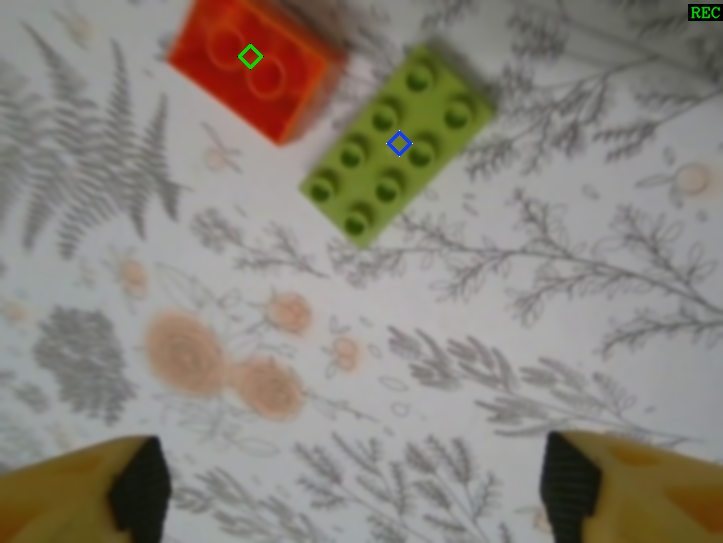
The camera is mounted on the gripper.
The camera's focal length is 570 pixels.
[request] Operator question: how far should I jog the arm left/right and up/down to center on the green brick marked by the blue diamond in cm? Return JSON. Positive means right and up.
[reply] {"right_cm": 1.6, "up_cm": 2.3}
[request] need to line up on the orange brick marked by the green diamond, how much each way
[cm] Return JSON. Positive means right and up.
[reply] {"right_cm": -3.1, "up_cm": 4.9}
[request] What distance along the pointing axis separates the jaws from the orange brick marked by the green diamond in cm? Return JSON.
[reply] {"estimate_cm": 11.5}
